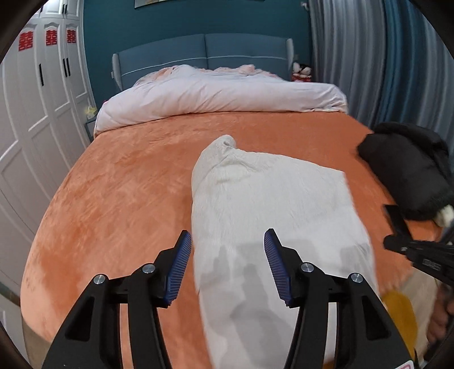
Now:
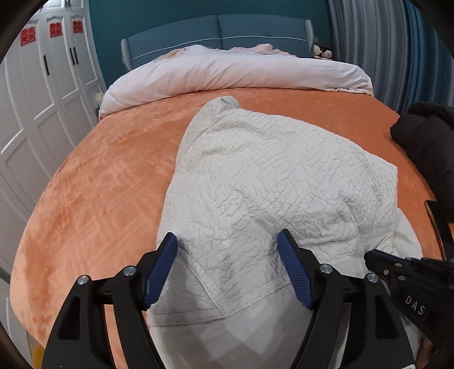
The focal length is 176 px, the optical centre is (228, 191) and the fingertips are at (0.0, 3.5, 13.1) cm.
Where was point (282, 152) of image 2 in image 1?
[268, 181]
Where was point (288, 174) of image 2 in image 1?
[275, 197]
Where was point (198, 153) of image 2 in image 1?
[213, 182]
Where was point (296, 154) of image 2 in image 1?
[278, 182]
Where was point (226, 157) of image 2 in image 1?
[233, 185]
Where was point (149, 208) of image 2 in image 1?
[169, 220]
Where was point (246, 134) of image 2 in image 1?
[243, 169]
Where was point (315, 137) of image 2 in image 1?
[291, 168]
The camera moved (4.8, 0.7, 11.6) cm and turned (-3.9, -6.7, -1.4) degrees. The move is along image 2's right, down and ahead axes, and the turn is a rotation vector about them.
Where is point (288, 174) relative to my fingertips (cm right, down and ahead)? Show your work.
In image 1: (275, 197)
Lens distortion: too large to triangulate
Estimated depth: about 13.4 cm
Right of the camera: about 4.8 cm
Down from the camera: about -1.3 cm
From the fingertips = (right, down, depth) - fingertips = (4.8, -1.3, 13.4) - (0.0, 3.5, 13.1) = (4.8, -4.8, 0.3) cm
Would the fingertips close on that exact spot? no
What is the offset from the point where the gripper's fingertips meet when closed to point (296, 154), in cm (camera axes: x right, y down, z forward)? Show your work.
In image 1: (278, 182)
Lens distortion: too large to triangulate
Estimated depth: about 14.3 cm
Right of the camera: about 6.0 cm
Down from the camera: about -3.2 cm
From the fingertips = (right, down, depth) - fingertips = (6.0, -3.2, 14.3) - (0.0, 3.5, 13.1) = (6.0, -6.7, 1.2) cm
Would the fingertips close on that exact spot? no
